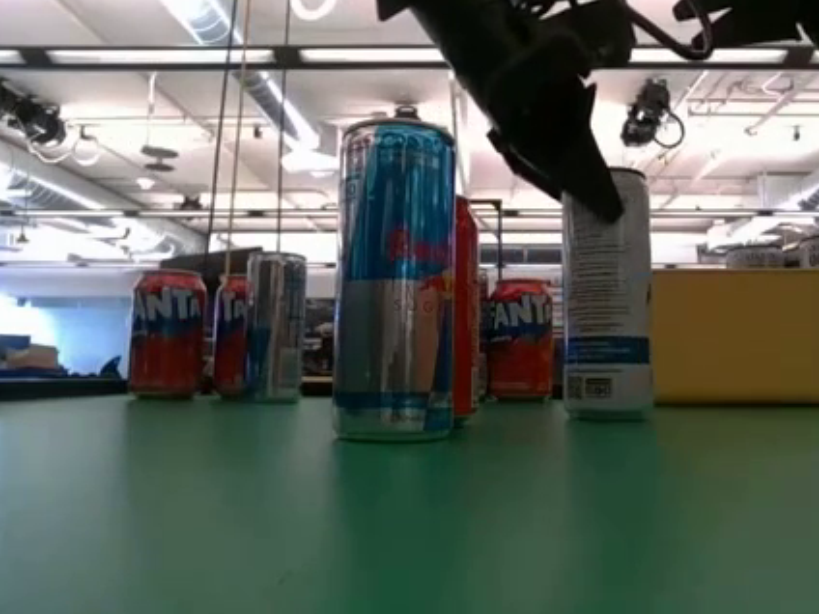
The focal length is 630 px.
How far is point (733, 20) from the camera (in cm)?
49.1
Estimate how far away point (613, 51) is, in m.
0.416
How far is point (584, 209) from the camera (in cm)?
45.5
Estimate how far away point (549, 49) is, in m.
0.328
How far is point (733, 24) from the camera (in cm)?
49.1
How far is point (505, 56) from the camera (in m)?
0.395
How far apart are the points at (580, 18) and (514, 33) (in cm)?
4.2
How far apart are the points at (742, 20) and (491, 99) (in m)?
0.275
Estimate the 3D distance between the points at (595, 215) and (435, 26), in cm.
16.9
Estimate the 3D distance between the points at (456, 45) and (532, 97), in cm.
10.2
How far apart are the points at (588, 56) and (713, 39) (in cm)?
22.8
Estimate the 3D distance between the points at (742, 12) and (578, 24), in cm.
18.0
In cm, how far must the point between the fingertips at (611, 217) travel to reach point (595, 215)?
3.4
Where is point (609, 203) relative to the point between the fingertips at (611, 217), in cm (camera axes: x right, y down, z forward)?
-1.0, -0.3, -3.8
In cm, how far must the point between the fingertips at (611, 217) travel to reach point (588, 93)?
9.6
